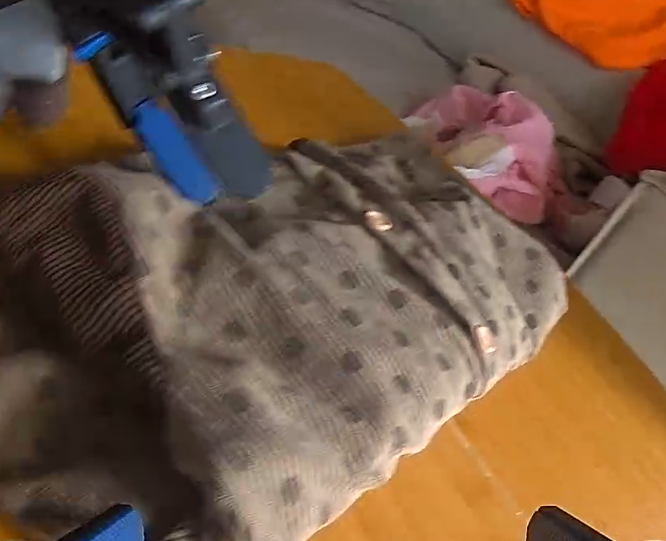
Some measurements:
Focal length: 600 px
Is the surface at column 16, row 76 more remote from the camera than the surface at column 251, row 18? (Y/N)
N

From where this photo was taken, how far away is the cardigan at column 286, row 348? Use millimeters. Leave out the unit.
228

I'm wondering how far the surface at column 106, row 331 is from the surface at column 292, row 533. Use millimeters. Leave out the unit.
98

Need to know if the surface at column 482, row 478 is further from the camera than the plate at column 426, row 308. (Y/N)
plate not visible

